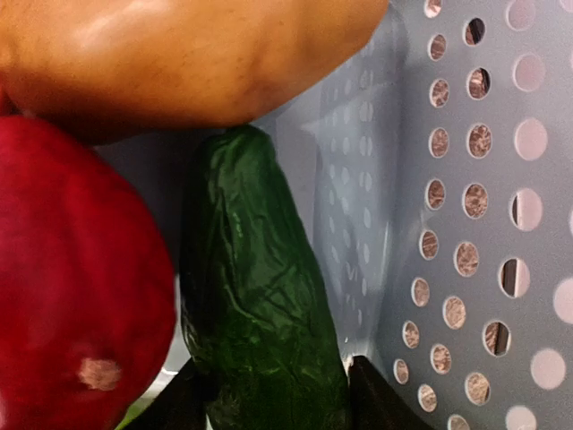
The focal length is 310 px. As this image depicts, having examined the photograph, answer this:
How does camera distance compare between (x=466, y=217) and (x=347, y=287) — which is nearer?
(x=466, y=217)

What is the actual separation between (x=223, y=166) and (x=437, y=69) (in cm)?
7.0

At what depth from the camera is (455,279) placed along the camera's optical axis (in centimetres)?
7.3

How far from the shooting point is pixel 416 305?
8.8cm

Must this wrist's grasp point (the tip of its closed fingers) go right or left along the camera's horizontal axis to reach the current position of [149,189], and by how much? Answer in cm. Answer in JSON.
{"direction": "left", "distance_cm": 4.1}

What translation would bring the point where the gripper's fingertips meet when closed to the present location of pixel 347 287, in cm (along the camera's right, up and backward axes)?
(2.4, 2.7, -1.0)

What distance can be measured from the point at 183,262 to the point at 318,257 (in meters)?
0.05

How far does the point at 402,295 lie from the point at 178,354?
0.08m

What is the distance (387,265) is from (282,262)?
54 mm

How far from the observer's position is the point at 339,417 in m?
0.07

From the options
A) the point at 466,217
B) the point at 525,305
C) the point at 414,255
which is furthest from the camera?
the point at 414,255

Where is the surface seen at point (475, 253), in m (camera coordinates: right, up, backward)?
(0.050, -0.010, -0.066)

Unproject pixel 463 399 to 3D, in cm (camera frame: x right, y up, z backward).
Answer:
(5.0, -5.0, -6.2)

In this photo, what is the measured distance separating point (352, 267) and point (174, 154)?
0.07 metres

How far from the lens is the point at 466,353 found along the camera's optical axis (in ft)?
0.21

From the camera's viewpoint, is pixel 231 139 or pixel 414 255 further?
pixel 414 255

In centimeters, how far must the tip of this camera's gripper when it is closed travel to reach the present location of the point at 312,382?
3.2

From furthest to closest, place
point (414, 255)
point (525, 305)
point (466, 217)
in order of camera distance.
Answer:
point (414, 255), point (466, 217), point (525, 305)

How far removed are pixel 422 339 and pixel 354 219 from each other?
0.04 metres

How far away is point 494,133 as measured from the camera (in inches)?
2.36

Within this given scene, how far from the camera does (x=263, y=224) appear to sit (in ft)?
0.21

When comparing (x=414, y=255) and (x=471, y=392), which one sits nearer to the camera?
(x=471, y=392)

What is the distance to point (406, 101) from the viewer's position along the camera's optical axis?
0.304ft

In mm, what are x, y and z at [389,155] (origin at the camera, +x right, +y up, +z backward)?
(38, 20, -98)

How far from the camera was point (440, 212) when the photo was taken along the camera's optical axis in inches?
3.15

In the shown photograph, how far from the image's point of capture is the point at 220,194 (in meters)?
0.07
